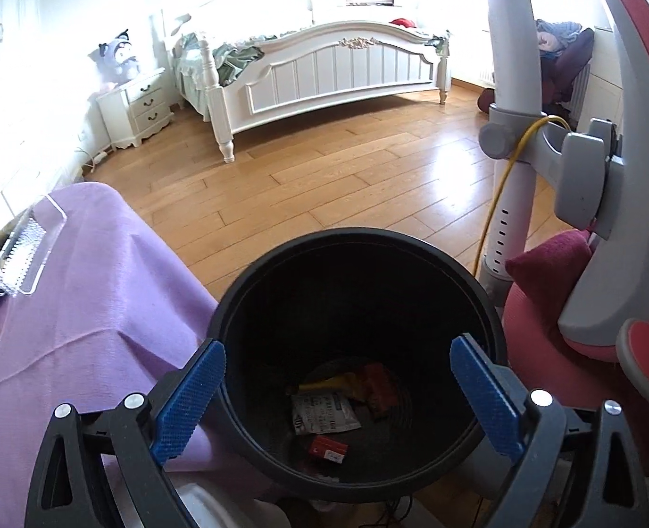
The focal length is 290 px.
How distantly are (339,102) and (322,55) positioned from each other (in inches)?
13.87

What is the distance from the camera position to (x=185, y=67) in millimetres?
1734

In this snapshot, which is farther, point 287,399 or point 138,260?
point 287,399

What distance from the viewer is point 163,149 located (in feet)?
6.02

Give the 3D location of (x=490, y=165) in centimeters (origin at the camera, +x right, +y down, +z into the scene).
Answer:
(88.1, -52.4, 129.8)

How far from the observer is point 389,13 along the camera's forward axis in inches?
101.49

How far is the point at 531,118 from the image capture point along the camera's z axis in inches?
10.61

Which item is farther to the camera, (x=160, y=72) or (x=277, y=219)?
(x=160, y=72)

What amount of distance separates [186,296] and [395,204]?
954 millimetres

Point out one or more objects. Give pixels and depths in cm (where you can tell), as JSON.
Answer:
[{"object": "black round bin", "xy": [359, 235], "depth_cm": 32.3}, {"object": "small red box", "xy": [328, 449], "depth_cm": 34.8}, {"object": "yellow wrapper", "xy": [330, 384], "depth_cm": 46.2}, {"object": "clear plastic tray", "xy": [29, 247]}, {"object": "white packet", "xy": [323, 415], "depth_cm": 43.2}, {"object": "red carton", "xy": [380, 387], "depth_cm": 44.1}]

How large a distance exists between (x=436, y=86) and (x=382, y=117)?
727mm

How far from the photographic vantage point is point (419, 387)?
15.28 inches

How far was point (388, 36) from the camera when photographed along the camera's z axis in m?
1.45

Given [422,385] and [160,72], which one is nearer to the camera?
[422,385]

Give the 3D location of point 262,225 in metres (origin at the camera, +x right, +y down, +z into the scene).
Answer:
(-0.231, -0.141, 1.058)

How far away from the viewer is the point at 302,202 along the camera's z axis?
3.744 feet

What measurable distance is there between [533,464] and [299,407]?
0.45 metres

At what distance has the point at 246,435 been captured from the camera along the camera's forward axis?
19.2 cm
